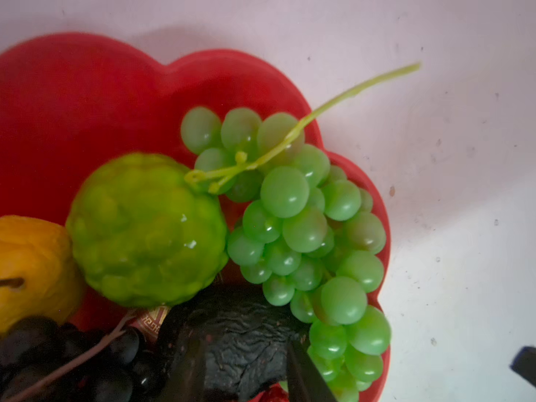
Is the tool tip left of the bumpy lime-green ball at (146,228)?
no
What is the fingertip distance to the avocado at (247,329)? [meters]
0.030 m
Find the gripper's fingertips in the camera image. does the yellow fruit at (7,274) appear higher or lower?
higher
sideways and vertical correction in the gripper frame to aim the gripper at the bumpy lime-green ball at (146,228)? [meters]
left by 0.036 m; up by 0.042 m
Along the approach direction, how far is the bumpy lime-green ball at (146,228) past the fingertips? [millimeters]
20 mm
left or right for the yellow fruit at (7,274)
left
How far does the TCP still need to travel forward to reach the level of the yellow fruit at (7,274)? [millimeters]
10 mm
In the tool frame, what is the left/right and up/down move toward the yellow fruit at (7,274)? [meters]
left by 0.085 m; up by 0.030 m
